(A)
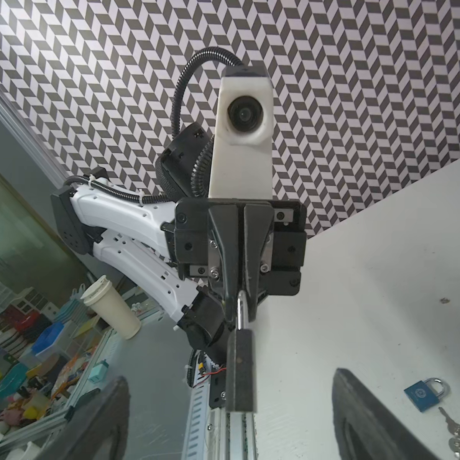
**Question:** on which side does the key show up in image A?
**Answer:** right

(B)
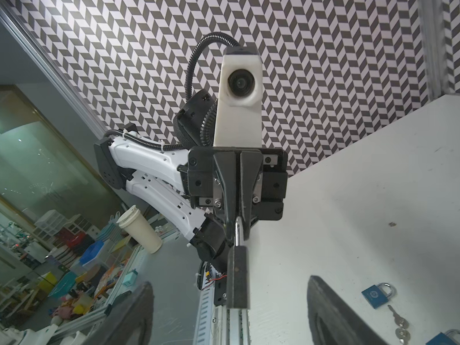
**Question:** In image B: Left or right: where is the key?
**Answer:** right

